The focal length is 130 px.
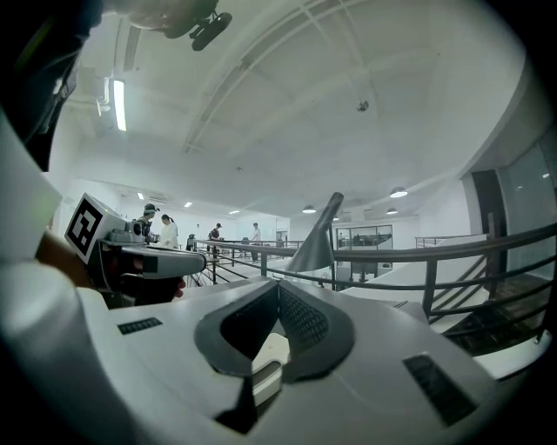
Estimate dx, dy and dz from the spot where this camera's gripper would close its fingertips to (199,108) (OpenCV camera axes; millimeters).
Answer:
(-1490, -2170, 1715)

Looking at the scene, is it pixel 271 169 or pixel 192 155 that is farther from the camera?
pixel 271 169

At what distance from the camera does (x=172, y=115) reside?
1817mm

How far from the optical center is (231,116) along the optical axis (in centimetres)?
222.9

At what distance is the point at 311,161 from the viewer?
371.0cm

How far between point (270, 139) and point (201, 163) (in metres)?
2.036

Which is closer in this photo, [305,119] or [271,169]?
[305,119]

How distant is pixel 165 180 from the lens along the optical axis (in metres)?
3.138

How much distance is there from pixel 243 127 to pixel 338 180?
3.540 m

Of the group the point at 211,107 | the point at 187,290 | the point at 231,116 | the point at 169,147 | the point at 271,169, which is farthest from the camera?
the point at 271,169

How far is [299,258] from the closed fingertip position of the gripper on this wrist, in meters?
0.282

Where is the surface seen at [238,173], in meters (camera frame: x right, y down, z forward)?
(-1.266, -1.445, 3.863)

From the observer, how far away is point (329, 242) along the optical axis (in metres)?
0.386

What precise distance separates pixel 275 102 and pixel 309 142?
53.05 inches

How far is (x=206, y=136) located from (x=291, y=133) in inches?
80.45

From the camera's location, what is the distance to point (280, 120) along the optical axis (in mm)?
2421

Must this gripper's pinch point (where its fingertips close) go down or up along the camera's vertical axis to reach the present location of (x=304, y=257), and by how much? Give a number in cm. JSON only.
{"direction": "down", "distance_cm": 5.5}

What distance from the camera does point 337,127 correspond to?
2494mm

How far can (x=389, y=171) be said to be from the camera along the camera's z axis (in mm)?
3402

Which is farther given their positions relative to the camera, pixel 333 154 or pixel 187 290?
pixel 333 154

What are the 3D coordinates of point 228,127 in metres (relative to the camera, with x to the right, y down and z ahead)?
(-1.122, -2.064, 2.480)

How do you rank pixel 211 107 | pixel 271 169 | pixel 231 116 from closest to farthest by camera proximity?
pixel 211 107
pixel 231 116
pixel 271 169

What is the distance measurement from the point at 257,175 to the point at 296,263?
412.6cm

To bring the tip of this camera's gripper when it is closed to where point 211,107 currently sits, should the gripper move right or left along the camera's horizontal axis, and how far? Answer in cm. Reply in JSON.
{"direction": "left", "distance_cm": 125.4}

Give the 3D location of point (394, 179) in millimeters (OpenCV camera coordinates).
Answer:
(4049, -1423, 3651)

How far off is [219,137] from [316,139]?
2364 mm

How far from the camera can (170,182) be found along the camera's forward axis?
126.92 inches
